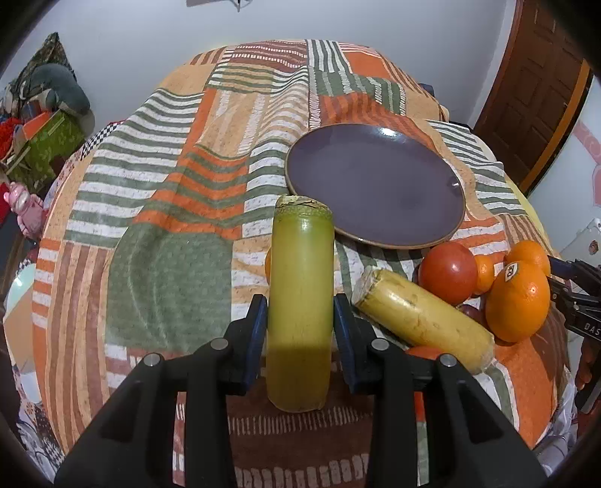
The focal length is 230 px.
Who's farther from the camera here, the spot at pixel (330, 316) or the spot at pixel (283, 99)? the spot at pixel (283, 99)
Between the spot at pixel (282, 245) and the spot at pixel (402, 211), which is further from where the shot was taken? the spot at pixel (402, 211)
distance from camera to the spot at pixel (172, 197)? roughly 180 millimetres
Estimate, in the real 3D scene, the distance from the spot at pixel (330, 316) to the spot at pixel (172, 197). roughly 167 millimetres
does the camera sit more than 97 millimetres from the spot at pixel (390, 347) nope
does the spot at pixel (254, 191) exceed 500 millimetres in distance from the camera nope
